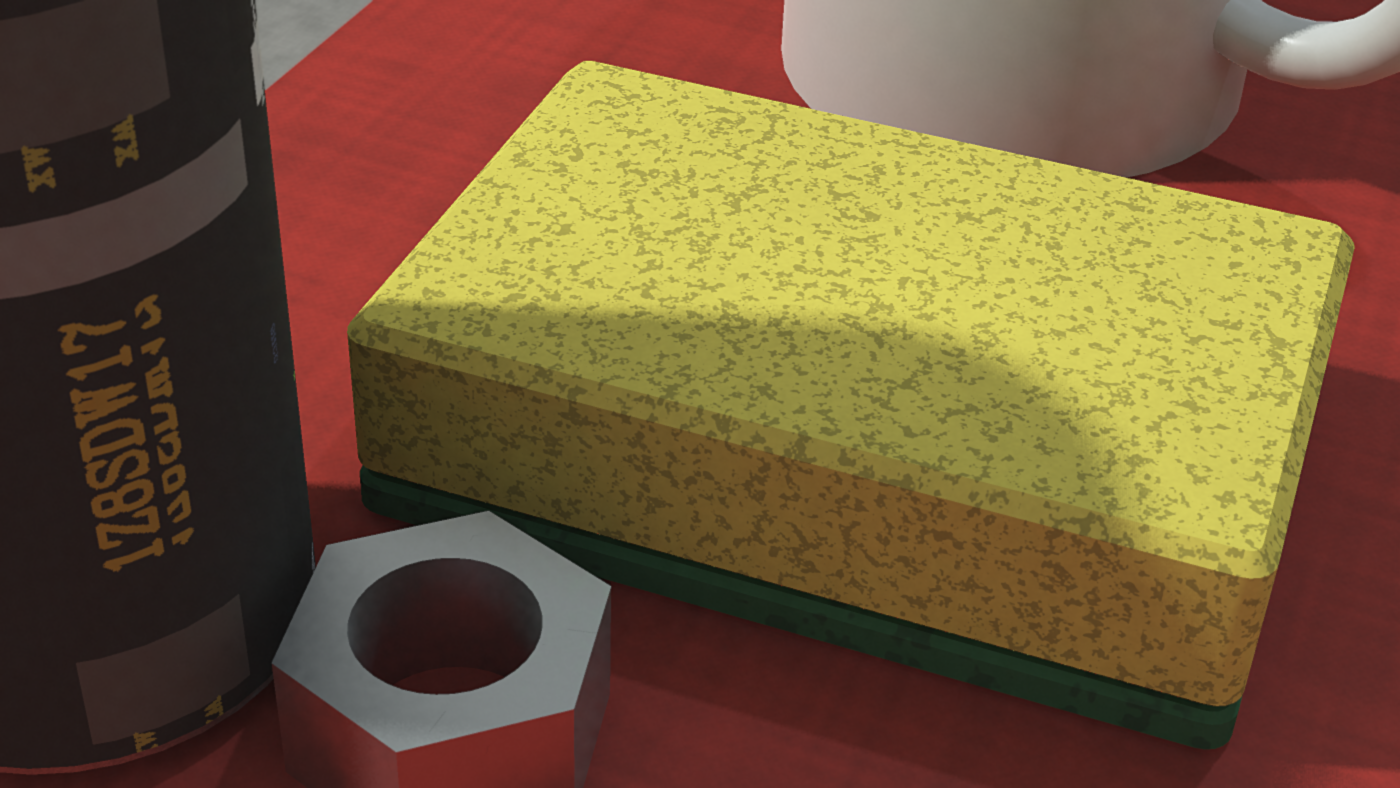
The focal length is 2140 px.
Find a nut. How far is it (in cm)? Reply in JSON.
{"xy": [437, 622], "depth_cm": 24.1}
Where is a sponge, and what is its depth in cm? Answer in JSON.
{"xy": [866, 389], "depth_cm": 24.1}
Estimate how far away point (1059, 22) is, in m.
0.31
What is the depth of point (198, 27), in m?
0.19
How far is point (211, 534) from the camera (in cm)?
21.7
